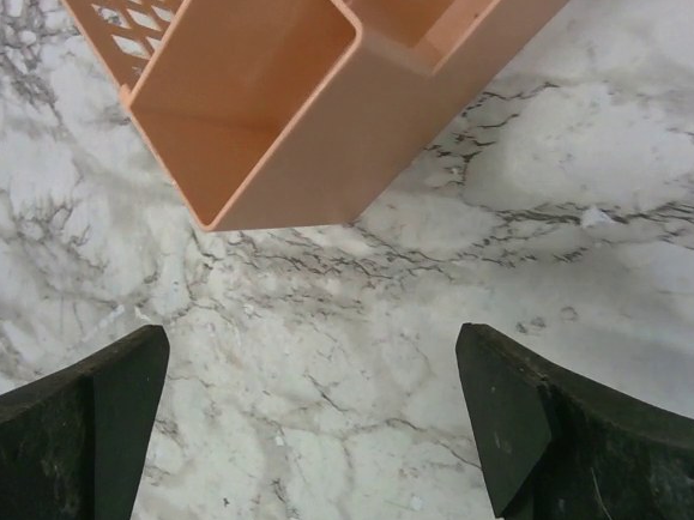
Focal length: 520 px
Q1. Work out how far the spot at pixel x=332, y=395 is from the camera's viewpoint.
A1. about 0.260m

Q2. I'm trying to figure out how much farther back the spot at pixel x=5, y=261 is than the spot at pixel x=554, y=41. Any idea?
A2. about 0.243m

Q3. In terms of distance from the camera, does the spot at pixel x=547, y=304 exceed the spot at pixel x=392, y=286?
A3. no

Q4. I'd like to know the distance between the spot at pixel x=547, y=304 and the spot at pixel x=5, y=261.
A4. about 0.438m

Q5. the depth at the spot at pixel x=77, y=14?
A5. about 0.209m

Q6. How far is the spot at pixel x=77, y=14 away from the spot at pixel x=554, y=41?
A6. about 0.187m

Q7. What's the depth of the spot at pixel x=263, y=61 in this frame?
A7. about 0.209m

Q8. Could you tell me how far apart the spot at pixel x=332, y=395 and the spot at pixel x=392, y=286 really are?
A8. about 0.067m

